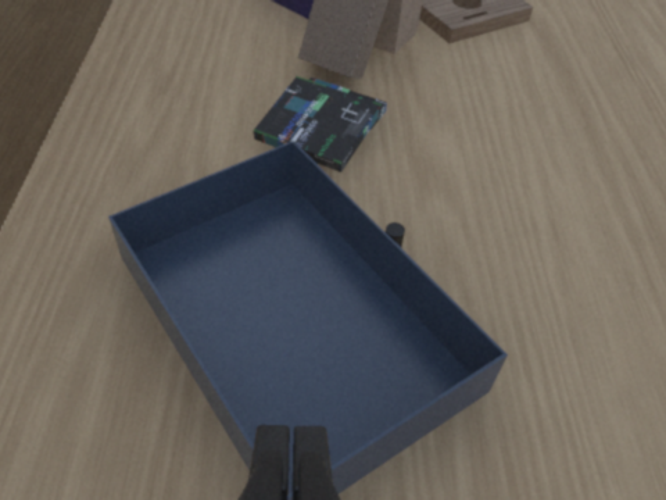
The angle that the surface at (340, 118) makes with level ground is 9 degrees.
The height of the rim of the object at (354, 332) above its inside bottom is 0.05 m.
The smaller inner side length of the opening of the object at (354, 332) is 0.17 m.
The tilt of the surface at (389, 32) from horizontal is 90 degrees.
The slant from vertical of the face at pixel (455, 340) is 0 degrees.
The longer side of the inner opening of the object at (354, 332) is 0.26 m.
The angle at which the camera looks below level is 49 degrees.
